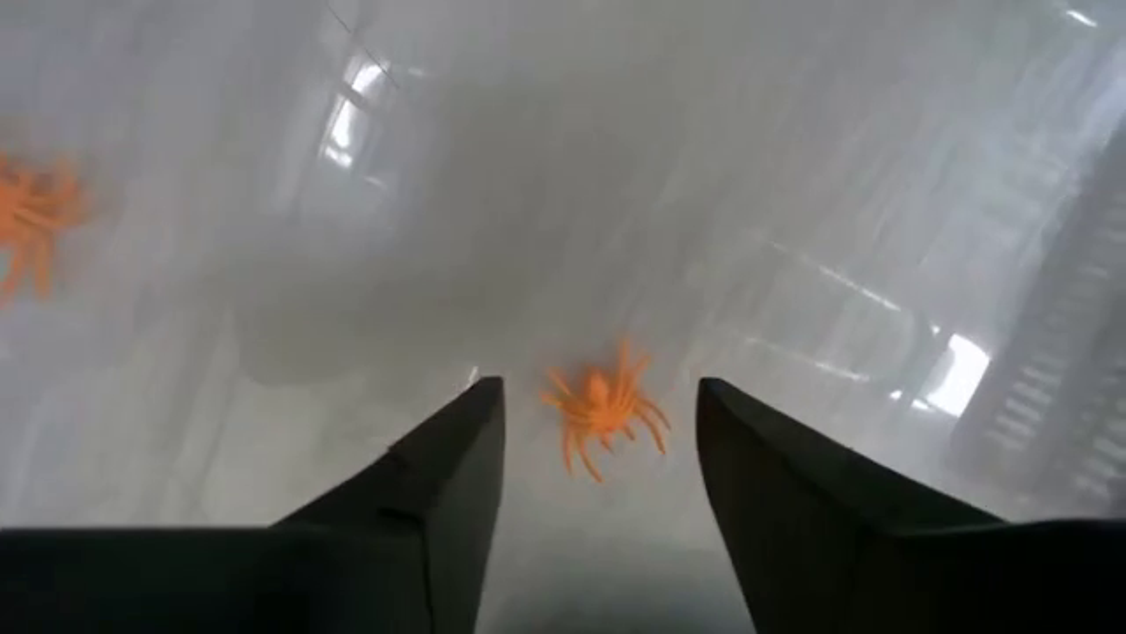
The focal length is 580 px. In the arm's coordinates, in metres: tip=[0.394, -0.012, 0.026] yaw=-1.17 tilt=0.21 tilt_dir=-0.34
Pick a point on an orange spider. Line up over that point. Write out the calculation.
Orange spider: pixel (41, 212)
Spot straight below the gripper: (588, 368)
Offset right in the picture ≈ -0.106 m
Offset up in the picture ≈ 0.036 m
Picture right, in the arm's axes = (cos(yaw), sin(yaw)) = (cos(-1.17), sin(-1.17)) = (0.390, -0.921)
Picture up, in the arm's axes = (-sin(yaw), cos(yaw)) = (0.921, 0.390)
Move = offset right · picture right + offset up · picture up = -0.106 · (0.390, -0.921) + 0.036 · (0.921, 0.390) = (-0.008, 0.112) m
Target = tip + move = (0.394, -0.012) + (-0.008, 0.112) = (0.386, 0.100) m
Distance to move = √((-0.008)² + 0.112²) = 0.112 m
Already lined up (within 0.02 m)? 0.112 ≥ 0.02, so no
